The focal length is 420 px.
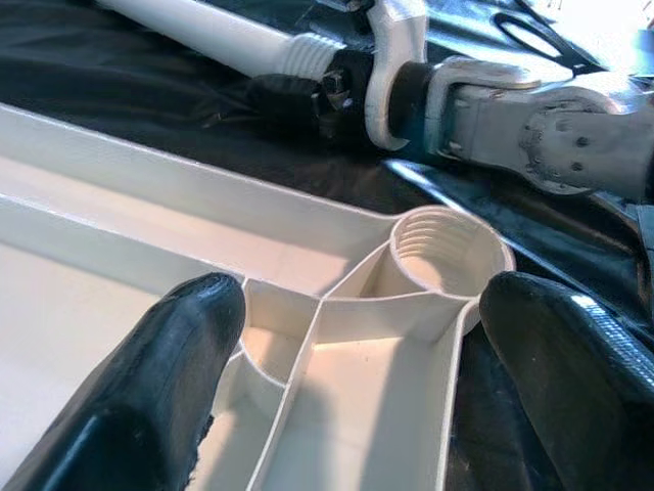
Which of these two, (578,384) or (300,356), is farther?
(300,356)

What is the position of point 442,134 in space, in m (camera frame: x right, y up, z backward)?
(0.066, 0.064, -0.243)

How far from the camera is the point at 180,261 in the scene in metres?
0.169

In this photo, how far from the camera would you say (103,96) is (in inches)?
10.27

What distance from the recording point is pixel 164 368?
0.063m

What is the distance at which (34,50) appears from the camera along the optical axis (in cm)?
27.1

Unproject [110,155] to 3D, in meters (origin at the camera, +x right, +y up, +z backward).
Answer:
(-0.108, 0.044, -0.206)

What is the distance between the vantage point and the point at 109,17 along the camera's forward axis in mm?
316

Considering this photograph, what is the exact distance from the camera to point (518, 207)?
0.255 m

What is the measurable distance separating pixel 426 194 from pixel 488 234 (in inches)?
2.33

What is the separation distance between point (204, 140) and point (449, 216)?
0.496ft

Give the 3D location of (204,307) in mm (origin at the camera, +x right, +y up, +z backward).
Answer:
(-24, -12, -80)

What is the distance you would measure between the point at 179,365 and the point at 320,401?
99 millimetres

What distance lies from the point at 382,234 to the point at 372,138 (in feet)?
0.284

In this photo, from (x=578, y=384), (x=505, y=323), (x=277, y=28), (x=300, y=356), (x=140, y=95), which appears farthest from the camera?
(x=277, y=28)

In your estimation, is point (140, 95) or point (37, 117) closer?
point (37, 117)

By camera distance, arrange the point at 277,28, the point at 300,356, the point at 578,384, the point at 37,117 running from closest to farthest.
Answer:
the point at 578,384 → the point at 300,356 → the point at 37,117 → the point at 277,28

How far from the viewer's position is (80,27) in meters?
0.300

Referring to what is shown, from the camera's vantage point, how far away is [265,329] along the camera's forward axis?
176 mm

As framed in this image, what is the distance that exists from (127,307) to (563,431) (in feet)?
0.517

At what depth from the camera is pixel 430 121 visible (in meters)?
0.241

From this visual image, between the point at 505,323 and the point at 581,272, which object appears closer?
the point at 505,323

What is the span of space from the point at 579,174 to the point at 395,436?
5.99 inches
